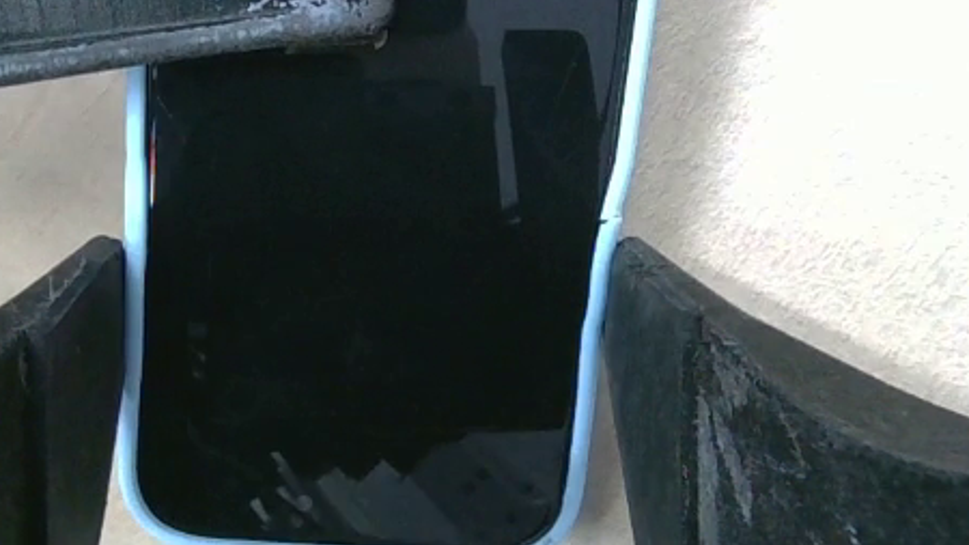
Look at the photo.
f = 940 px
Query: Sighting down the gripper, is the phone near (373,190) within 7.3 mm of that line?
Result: Nope.
